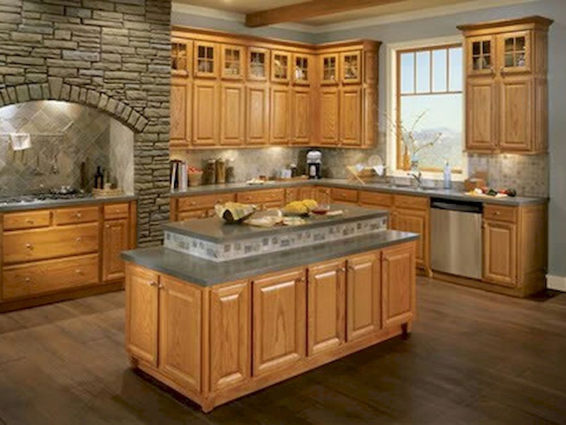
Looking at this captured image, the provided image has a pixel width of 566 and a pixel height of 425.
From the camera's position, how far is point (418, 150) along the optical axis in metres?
8.08

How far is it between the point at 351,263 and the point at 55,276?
3.09 metres

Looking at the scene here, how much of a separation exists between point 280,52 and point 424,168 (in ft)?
8.05

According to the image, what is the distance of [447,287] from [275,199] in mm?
2425

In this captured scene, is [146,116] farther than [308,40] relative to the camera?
No

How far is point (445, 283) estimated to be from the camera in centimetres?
696

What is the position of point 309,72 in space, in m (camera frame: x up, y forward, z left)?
(1.96, 8.73, -0.38)

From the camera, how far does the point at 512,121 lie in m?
6.56

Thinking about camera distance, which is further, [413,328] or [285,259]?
[413,328]

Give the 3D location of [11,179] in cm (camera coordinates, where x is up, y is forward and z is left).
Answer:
(33, 632, 276)

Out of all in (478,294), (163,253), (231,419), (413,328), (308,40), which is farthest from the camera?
(308,40)

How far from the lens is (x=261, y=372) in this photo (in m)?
3.98

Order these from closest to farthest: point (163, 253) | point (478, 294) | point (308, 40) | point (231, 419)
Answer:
point (231, 419) → point (163, 253) → point (478, 294) → point (308, 40)

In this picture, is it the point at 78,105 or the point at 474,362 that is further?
the point at 78,105

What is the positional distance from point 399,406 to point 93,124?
4687 millimetres

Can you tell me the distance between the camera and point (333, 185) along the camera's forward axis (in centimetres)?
819

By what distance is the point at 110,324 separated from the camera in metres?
5.40

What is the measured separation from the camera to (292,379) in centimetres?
423

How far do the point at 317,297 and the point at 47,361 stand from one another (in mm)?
2036

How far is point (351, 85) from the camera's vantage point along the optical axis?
27.4 feet

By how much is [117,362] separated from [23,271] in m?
1.84

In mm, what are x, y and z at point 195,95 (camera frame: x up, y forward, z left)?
(1393, 7421, 1044)

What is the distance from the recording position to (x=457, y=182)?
24.5ft
